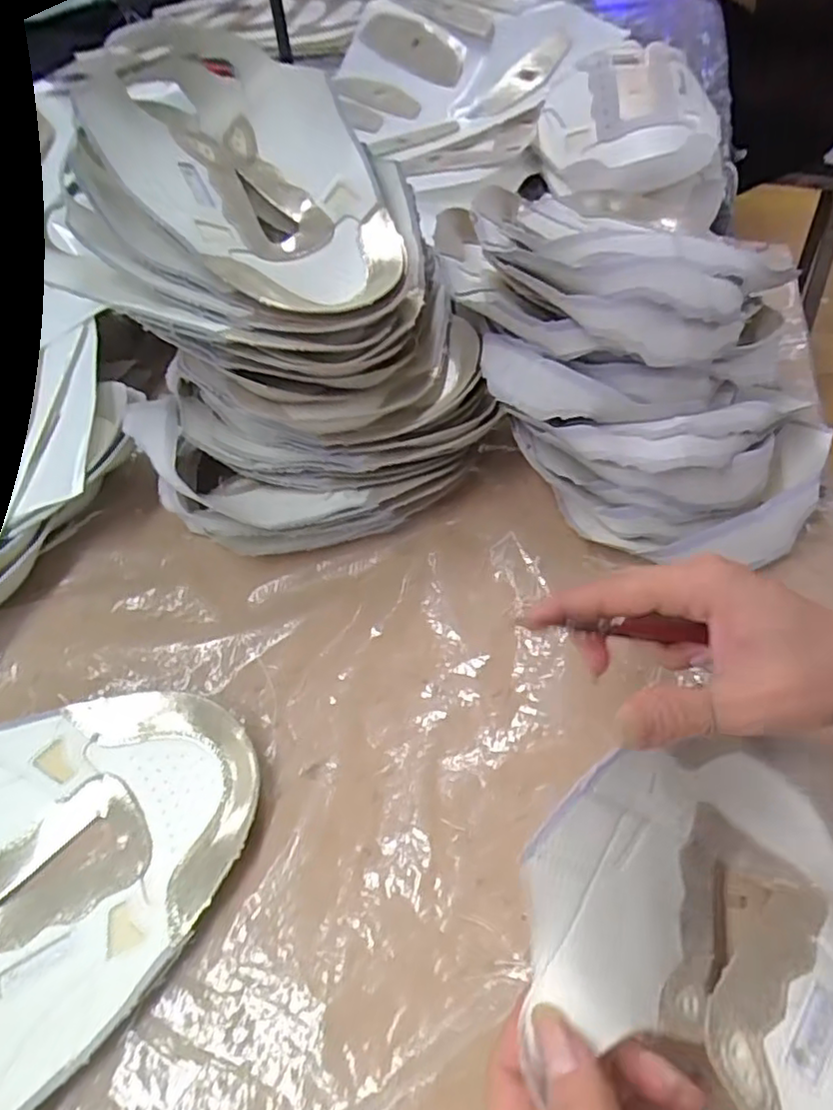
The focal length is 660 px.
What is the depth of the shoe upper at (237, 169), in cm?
41.7
